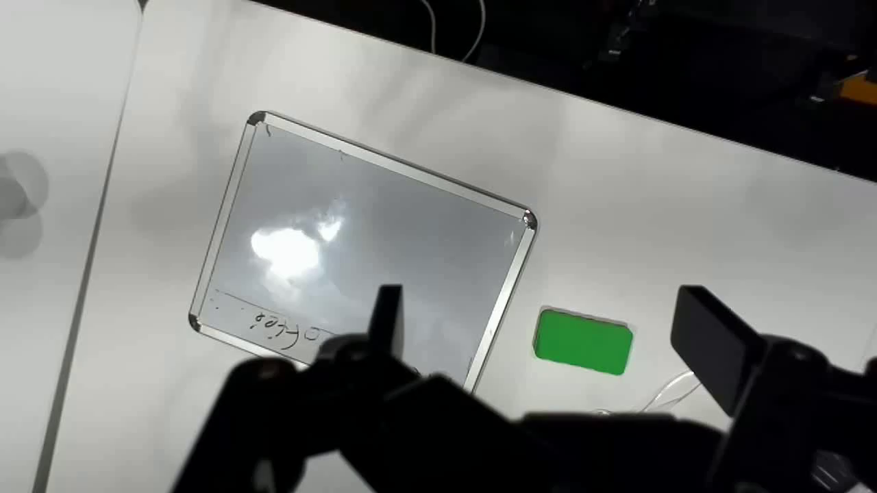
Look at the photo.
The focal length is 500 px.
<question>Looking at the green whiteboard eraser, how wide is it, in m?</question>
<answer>0.058 metres.</answer>
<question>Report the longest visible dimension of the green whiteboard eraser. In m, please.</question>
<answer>0.107 metres.</answer>
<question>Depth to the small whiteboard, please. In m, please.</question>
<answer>0.595 metres.</answer>
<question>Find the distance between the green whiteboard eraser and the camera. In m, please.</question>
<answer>0.571 metres.</answer>
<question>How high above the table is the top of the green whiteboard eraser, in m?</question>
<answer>0.018 metres.</answer>
